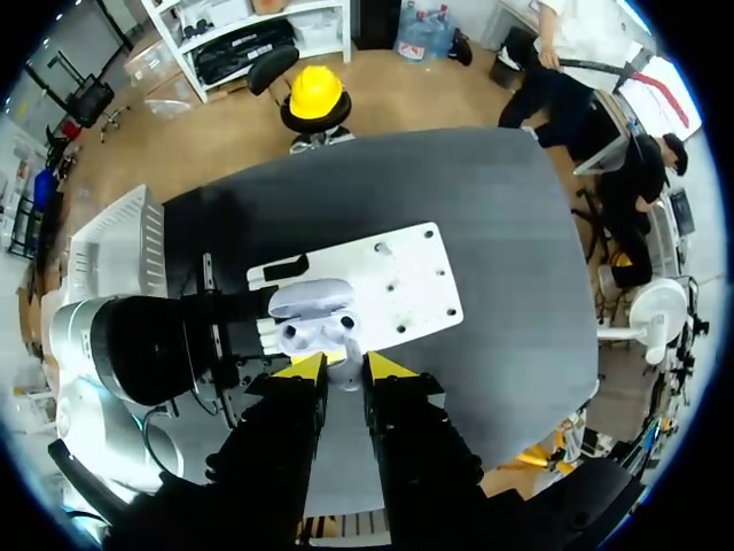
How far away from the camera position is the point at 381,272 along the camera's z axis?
0.346 m

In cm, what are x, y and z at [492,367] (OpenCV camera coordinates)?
(22.9, 16.6, 32.8)

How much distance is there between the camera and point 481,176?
0.384m

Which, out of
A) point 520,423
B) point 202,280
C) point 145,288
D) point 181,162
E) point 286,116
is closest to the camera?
point 202,280

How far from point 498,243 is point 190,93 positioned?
208.8 cm

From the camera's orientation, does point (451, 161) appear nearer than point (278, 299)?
No

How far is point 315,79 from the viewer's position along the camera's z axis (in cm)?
74.0

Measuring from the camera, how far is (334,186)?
0.376 metres

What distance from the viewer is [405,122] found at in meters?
1.259

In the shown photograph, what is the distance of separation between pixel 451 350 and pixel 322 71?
3.428 ft

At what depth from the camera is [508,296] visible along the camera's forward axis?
347 millimetres

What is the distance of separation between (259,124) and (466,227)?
1461 mm

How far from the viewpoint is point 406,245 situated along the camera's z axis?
1.158 ft

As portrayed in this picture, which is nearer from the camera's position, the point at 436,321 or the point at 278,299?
the point at 278,299

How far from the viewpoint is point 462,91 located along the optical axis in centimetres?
132.9

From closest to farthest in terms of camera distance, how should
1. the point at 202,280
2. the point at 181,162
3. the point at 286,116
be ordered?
the point at 202,280
the point at 286,116
the point at 181,162

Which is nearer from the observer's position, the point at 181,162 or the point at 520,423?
the point at 520,423

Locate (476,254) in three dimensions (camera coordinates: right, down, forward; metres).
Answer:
(0.199, -0.021, 0.358)

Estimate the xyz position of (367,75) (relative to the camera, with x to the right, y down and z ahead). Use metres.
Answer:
(0.101, -1.367, 1.331)

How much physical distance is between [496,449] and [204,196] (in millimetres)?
723

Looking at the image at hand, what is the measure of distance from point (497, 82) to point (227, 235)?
238.2 cm

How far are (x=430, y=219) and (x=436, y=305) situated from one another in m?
0.135

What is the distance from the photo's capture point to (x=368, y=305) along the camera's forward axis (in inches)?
13.30
